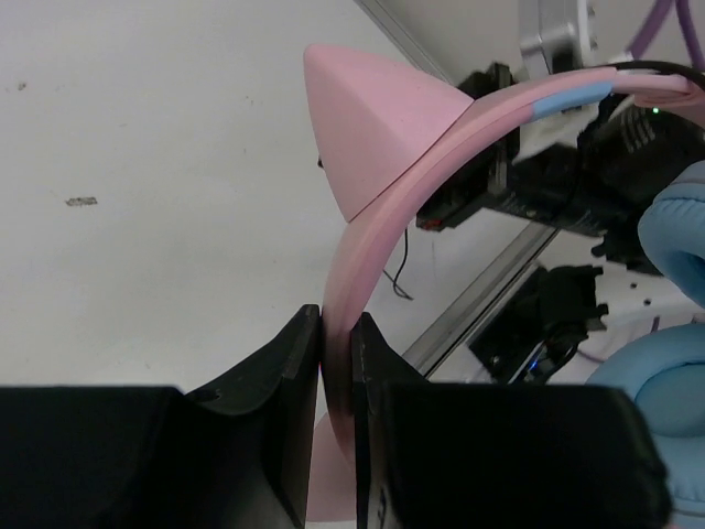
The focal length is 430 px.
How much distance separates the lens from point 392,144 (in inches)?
4.70

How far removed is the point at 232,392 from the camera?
0.078 m

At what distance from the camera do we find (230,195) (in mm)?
555

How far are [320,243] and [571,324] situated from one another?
0.322 metres

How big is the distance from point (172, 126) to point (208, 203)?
11.9 cm

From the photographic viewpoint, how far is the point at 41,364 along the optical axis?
430 millimetres

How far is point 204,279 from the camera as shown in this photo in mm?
509

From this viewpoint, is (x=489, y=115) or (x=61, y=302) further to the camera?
(x=61, y=302)

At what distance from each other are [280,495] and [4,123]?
1.995ft

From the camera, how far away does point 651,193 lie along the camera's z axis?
0.831ft

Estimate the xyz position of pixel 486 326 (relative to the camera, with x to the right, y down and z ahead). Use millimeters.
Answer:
(185, 81, 598)

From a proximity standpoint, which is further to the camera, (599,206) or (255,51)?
(255,51)

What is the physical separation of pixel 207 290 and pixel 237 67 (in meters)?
0.337

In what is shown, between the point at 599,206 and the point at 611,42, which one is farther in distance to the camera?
the point at 611,42

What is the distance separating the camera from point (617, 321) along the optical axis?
473 millimetres

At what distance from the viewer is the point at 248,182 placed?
1.867 feet

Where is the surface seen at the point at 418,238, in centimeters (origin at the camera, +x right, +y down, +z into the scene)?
(9.4, -4.3, 62.5)
